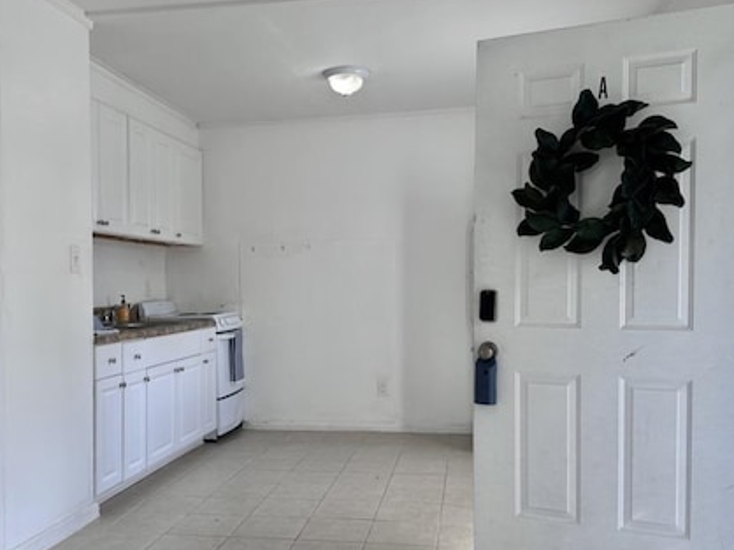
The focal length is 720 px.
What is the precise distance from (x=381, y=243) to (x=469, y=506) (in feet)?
8.19

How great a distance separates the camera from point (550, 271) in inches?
110

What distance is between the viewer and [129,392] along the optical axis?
13.0 ft

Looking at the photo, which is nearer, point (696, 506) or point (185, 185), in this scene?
point (696, 506)

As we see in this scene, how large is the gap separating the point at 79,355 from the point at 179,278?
260cm

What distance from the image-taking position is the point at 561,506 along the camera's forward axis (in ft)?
9.02

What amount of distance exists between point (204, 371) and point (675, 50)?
11.8 ft

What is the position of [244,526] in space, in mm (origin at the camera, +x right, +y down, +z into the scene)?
(-602, 1239, 3430)

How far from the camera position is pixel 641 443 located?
104 inches

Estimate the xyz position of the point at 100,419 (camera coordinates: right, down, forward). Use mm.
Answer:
(-1399, 757, 3630)

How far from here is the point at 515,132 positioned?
2852mm

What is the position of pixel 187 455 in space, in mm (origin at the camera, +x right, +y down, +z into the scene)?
(-1264, 1271, 4881)

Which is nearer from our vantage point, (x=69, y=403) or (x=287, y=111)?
(x=69, y=403)

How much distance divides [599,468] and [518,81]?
1493 mm

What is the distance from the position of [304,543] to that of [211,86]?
3.09 meters

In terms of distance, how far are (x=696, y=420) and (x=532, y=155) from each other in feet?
3.64

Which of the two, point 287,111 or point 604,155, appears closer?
point 604,155

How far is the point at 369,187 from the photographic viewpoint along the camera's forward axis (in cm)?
577

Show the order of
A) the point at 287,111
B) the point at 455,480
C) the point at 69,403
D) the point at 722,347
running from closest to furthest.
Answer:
the point at 722,347
the point at 69,403
the point at 455,480
the point at 287,111

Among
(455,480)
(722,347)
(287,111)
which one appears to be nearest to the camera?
(722,347)

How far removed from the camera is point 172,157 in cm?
536

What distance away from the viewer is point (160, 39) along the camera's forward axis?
12.8 feet

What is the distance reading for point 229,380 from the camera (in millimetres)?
5445
